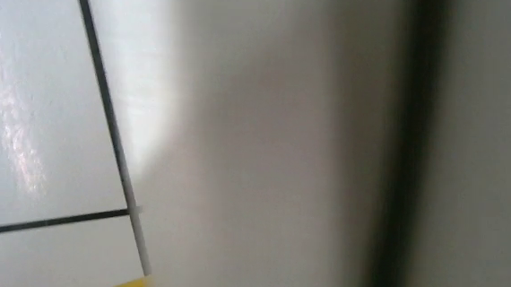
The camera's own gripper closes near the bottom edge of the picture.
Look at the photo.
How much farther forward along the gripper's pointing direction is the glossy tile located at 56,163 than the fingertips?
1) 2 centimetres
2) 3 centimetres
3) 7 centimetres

3) 7 centimetres

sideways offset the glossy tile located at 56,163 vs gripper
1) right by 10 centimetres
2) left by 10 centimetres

2) left by 10 centimetres

